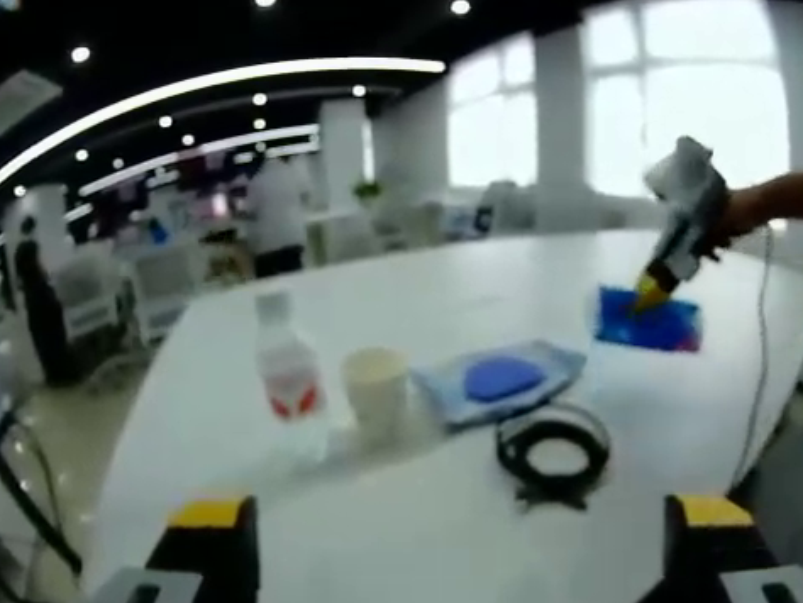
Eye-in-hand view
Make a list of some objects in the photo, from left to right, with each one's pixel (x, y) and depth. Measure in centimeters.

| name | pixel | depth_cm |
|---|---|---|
| white chair | [165, 278] | 170.6 |
| clear plastic bottle | [288, 368] | 28.4 |
| white chair | [349, 237] | 310.1 |
| green potted plant | [366, 192] | 354.0 |
| beige cup | [375, 380] | 32.4 |
| white chair | [387, 219] | 307.4 |
| white chair | [424, 224] | 331.0 |
| white chair | [503, 209] | 246.0 |
| black ring | [515, 436] | 36.2 |
| white chair | [576, 209] | 185.1 |

